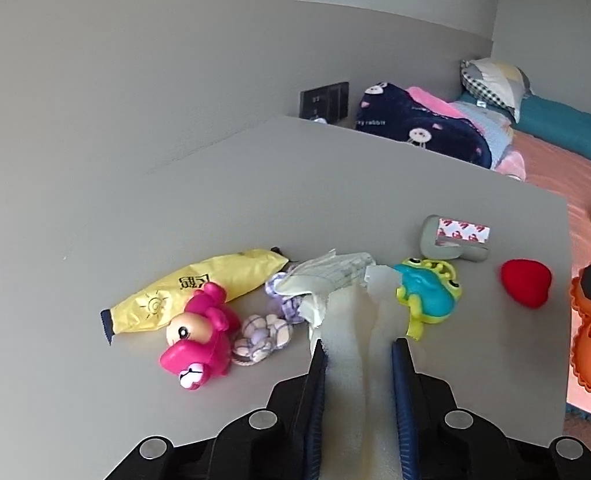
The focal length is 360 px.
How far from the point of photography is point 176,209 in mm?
366

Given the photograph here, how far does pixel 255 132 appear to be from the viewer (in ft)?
1.820

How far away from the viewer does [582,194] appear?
104.6cm

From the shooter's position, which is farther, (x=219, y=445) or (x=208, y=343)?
(x=208, y=343)

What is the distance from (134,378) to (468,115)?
1201 mm

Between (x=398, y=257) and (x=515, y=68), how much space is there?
6.777 feet

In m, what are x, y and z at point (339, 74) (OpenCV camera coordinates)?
(0.082, -0.365, 0.726)

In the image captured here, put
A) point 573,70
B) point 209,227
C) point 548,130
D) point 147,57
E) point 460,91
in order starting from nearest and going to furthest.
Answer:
point 209,227
point 147,57
point 548,130
point 460,91
point 573,70

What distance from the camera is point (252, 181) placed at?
0.410m

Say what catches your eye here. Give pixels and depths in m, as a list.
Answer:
- red heart (528, 282): 0.237 m
- pale foam sheet (359, 425): 0.088 m
- grey table (130, 227): 0.342 m
- blue-green frog (429, 294): 0.221 m
- crumpled lined paper (330, 277): 0.225 m
- knotted cloth (263, 338): 0.209 m

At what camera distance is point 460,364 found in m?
0.204

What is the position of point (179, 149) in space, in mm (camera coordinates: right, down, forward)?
(-165, -127, 474)

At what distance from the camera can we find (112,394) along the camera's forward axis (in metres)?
0.191

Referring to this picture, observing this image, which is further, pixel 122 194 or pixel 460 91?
pixel 460 91

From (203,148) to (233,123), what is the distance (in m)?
0.071

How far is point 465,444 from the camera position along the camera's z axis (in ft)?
0.198

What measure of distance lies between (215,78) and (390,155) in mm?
276

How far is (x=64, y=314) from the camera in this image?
0.803ft
